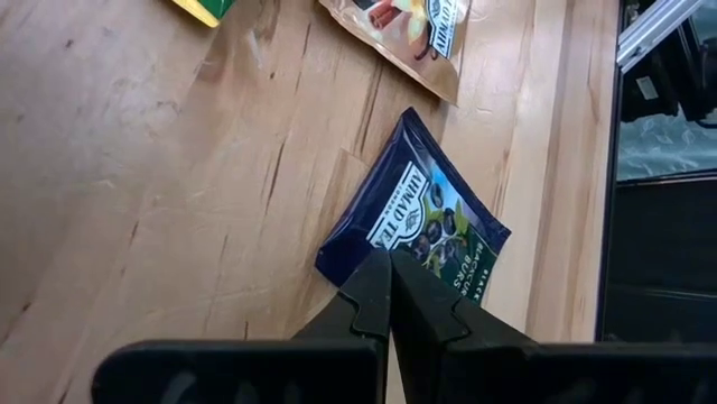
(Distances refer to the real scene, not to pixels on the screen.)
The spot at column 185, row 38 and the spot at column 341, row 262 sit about 9 cm from each other.
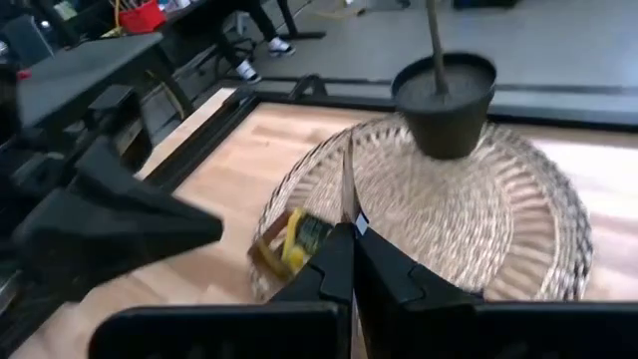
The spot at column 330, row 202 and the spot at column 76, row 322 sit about 39 cm from each other.
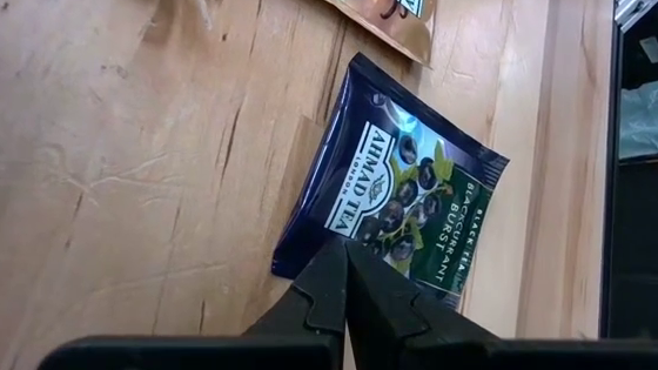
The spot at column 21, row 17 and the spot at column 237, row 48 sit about 6 cm from each other.
